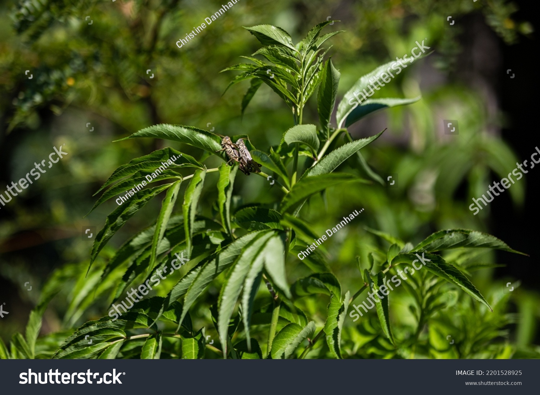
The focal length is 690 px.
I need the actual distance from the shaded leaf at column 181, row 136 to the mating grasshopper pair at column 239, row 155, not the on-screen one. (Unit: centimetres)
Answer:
Looks like 5.2 cm.
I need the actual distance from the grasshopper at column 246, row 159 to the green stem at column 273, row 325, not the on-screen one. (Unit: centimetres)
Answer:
Looks like 14.9 cm.
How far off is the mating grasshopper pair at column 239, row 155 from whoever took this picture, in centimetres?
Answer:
58.8 cm or so.
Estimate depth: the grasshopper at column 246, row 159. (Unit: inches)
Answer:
Roughly 23.2 in.
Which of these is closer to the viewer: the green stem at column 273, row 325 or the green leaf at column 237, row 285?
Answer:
the green leaf
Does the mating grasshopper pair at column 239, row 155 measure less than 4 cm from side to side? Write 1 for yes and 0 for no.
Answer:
1
